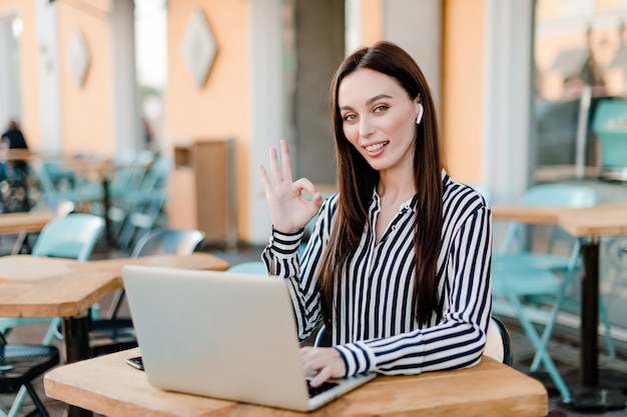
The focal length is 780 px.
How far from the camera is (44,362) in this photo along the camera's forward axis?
2803 millimetres

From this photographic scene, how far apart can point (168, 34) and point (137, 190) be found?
1.96 m

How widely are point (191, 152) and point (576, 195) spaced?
5.03 meters

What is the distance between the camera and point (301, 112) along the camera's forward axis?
27.5 ft

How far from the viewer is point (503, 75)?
5109mm

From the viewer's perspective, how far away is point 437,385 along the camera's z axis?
147 centimetres

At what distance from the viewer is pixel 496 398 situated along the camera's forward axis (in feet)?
4.57

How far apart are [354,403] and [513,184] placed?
159 inches

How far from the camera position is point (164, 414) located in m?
1.34

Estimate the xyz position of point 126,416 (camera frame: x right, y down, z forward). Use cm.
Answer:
(-34, 38, 141)

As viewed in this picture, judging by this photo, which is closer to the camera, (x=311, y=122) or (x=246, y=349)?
(x=246, y=349)

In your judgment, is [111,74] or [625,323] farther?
[111,74]

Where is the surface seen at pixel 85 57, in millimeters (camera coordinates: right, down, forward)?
(-3498, -2322, 11898)

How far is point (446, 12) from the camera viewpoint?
5.51m

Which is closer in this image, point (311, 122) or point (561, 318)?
point (561, 318)

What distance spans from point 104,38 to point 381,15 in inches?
254

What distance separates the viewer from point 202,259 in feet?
10.5

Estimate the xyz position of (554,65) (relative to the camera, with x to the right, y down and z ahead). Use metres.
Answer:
(1.54, -0.92, 4.96)

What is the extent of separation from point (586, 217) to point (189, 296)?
2.78 meters

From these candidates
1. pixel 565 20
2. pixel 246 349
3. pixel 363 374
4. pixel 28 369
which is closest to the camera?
pixel 246 349

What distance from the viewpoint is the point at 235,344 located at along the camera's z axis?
127cm

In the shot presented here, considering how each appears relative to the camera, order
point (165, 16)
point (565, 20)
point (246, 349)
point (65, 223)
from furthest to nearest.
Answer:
point (165, 16) > point (565, 20) > point (65, 223) > point (246, 349)

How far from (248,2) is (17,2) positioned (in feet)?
25.7
